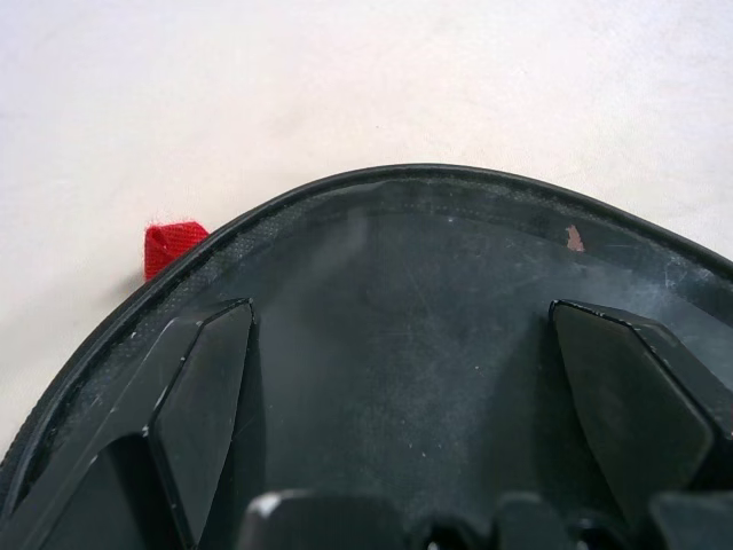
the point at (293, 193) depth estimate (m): 0.125
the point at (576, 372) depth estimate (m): 0.095
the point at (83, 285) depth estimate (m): 0.127
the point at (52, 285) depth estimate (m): 0.127
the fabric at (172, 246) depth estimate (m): 0.128
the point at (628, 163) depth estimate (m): 0.149
